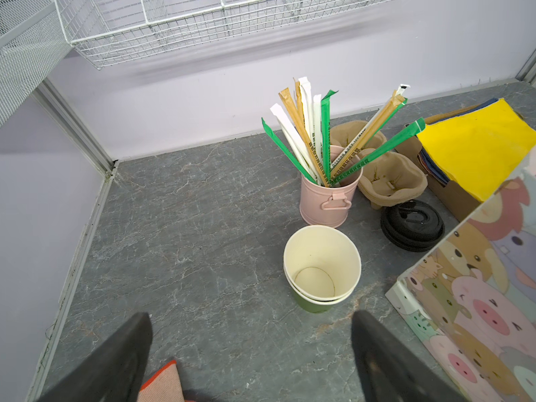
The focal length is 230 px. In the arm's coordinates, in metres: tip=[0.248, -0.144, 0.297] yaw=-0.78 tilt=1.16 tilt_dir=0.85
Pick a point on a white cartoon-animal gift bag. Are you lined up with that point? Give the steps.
White cartoon-animal gift bag: pixel (493, 295)
Where the gripper would land if lowered vertically: (271, 375)
Gap right in the picture ~ 0.195 m
Gap up in the picture ~ 0.039 m
Picture right, in the arm's axes = (cos(yaw), sin(yaw)) = (cos(-0.78), sin(-0.78)) = (0.711, -0.703)
Picture up, in the arm's axes = (-sin(yaw), cos(yaw)) = (0.703, 0.711)
Move = gap right * picture right + gap up * picture up = 0.195 * (0.711, -0.703) + 0.039 * (0.703, 0.711) = (0.166, -0.109) m
Goal = tip + move = (0.248, -0.144) + (0.166, -0.109) = (0.414, -0.253) m
Length of the move = sqrt(0.166**2 + (-0.109)**2) = 0.199 m
Lined up (within 0.02 m)? 0.199 >= 0.02, so no
